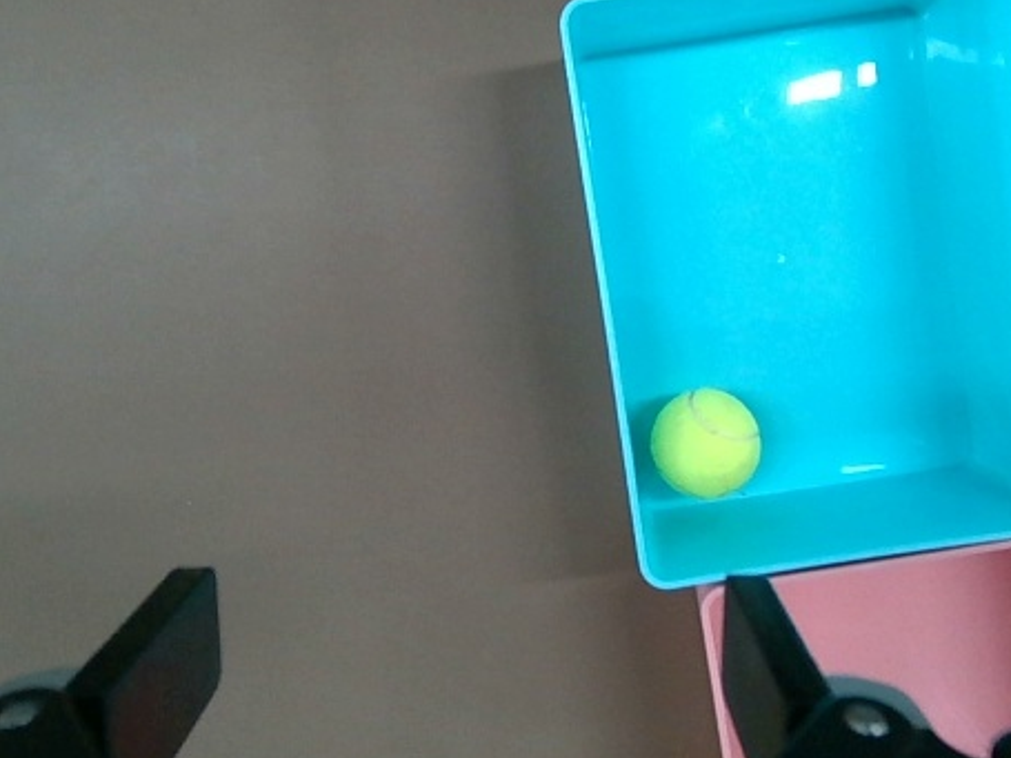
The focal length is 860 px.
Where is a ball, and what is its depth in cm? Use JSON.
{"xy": [705, 441], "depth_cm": 50.6}
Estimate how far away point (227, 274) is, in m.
0.56
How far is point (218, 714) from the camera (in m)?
0.58
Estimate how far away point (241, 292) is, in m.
0.56
